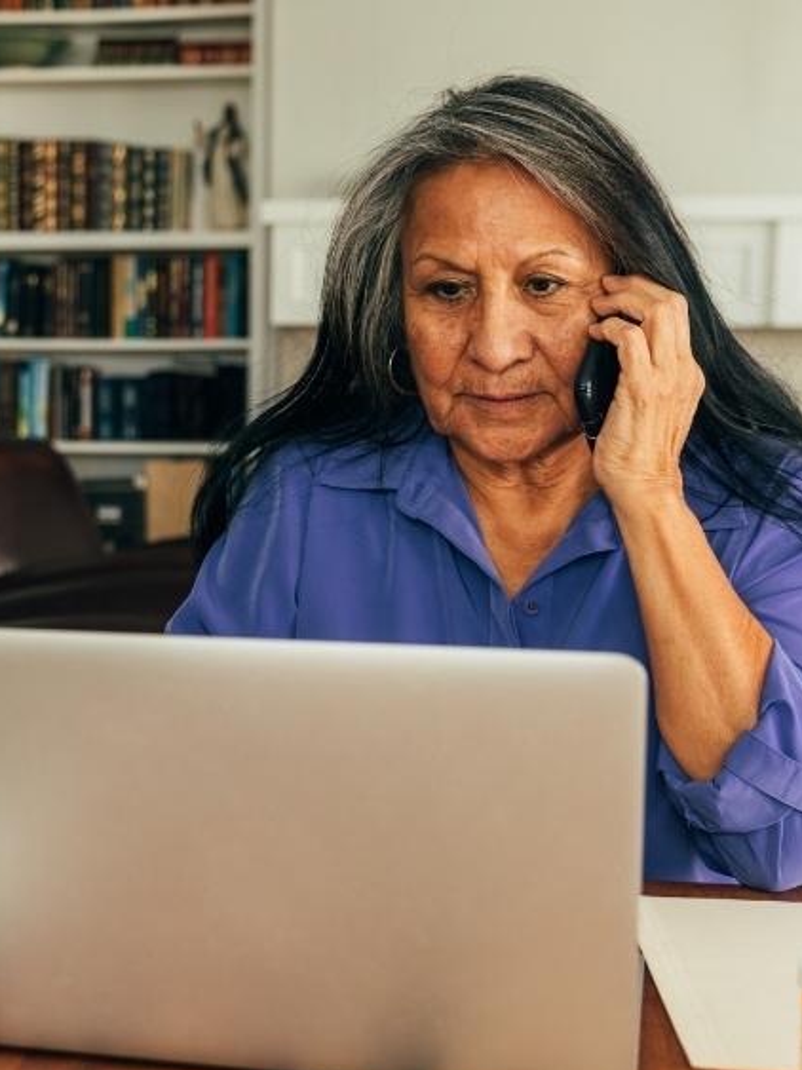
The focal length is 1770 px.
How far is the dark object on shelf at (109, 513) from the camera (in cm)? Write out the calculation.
Opposite edges: (113, 477), (113, 549)
True span ≈ 22.2 cm
Span in the image = 549 - 477 = 72 px
Distance from the camera = focal length · true span / span in the image = 1770 · 22.2 / 72 = 545.8 cm
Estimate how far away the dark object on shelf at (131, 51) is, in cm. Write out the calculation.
Opposite edges: (94, 52), (180, 51)
True span ≈ 26.5 cm
Span in the image = √((180 - 94)² + (52 - 51)²) = 86 px
Distance from the camera = focal length · true span / span in the image = 1770 · 26.5 / 86 = 545.4 cm
